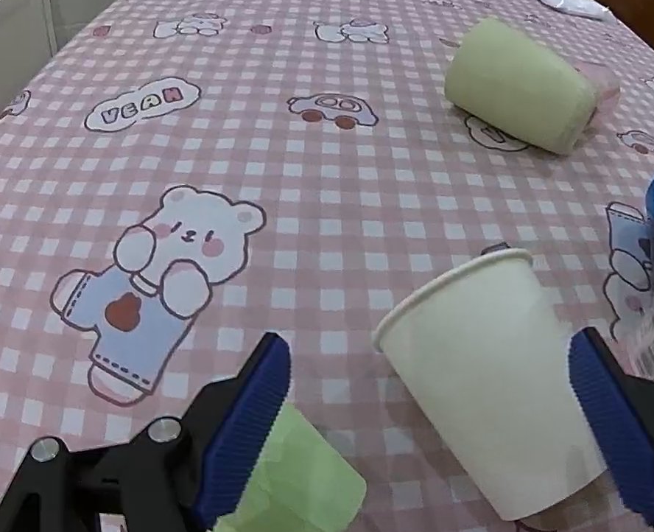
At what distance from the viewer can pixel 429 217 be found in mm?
264

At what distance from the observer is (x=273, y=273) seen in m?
0.232

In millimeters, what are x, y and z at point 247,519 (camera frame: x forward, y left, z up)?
(110, 25, -69)

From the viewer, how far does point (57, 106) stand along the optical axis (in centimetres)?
31.7

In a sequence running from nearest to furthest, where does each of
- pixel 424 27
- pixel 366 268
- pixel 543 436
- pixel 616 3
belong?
pixel 543 436, pixel 366 268, pixel 424 27, pixel 616 3

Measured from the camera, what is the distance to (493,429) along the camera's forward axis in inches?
5.59

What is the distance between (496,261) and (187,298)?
14.7 centimetres

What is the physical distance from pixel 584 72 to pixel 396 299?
25.0 cm

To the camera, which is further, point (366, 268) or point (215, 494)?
point (366, 268)

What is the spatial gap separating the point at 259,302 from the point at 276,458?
10.8cm

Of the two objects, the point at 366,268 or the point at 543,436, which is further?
the point at 366,268

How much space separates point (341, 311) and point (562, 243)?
5.79 inches

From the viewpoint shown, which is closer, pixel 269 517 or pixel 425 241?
pixel 269 517

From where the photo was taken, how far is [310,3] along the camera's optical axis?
1.566ft

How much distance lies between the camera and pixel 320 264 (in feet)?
0.782

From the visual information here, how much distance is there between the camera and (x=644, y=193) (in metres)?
0.297

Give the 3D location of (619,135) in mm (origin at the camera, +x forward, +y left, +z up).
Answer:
(349, -271, 120)

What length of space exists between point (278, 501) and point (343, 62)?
368mm

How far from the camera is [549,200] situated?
0.922 feet

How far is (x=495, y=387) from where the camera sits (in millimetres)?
141

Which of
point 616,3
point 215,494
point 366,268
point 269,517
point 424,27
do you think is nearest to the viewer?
point 215,494

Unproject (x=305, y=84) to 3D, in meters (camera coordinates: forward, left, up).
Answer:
(0.353, 0.022, 0.147)

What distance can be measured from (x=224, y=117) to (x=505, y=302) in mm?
250
